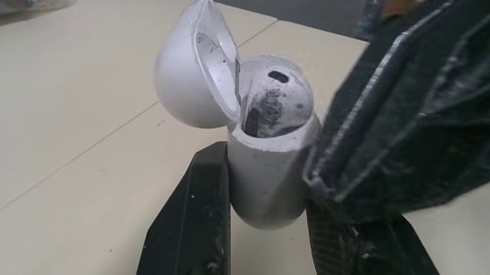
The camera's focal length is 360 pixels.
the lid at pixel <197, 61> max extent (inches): 1
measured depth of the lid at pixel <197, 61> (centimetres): 6
